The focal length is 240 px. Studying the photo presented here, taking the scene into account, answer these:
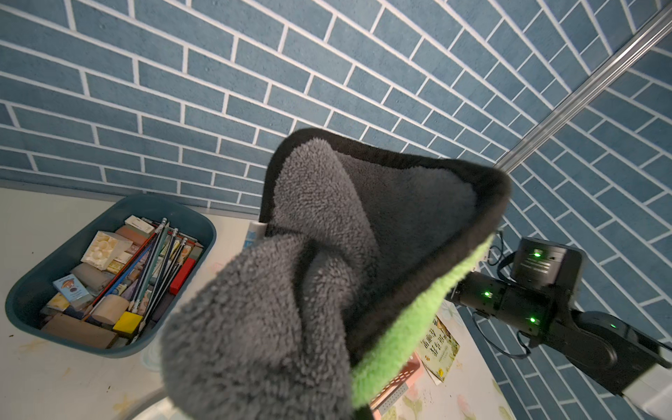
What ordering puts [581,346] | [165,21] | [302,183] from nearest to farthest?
[302,183], [581,346], [165,21]

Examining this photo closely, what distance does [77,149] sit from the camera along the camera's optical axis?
14.68 inches

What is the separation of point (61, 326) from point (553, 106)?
1.05 metres

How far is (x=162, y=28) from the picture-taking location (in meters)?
0.30

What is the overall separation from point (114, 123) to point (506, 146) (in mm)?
899

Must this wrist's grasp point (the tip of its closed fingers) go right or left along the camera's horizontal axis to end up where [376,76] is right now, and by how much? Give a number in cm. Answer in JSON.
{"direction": "right", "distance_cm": 8.5}

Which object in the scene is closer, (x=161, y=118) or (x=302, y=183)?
(x=302, y=183)

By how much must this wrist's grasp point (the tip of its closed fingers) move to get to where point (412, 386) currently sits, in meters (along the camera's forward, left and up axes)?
(0.413, -0.180, -0.286)

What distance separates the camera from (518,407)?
2.071 feet

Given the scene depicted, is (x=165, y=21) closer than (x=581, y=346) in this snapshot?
No

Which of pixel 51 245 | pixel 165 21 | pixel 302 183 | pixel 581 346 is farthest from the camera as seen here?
pixel 51 245

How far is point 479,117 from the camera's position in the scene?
562mm

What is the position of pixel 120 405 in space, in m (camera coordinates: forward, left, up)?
(0.303, 0.272, -0.223)

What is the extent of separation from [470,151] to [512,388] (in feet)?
2.05

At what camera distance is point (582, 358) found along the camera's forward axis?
0.26 metres

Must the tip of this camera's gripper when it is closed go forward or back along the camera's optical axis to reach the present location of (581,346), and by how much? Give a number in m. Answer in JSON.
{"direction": "forward", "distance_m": 0.170}

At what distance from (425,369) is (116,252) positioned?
2.144ft

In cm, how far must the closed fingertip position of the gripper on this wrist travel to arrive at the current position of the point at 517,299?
34.5

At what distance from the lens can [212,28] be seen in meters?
0.31

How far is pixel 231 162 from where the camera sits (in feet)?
1.57

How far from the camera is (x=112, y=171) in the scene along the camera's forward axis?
1.359 feet

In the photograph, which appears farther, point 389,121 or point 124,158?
point 389,121

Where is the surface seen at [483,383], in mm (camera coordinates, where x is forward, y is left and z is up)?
(615, -406, -399)

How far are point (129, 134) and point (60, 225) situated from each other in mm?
191

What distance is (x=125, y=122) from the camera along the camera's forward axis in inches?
14.34

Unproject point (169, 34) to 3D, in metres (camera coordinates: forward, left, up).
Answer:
(0.303, 0.207, 0.227)

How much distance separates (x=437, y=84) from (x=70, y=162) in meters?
0.67
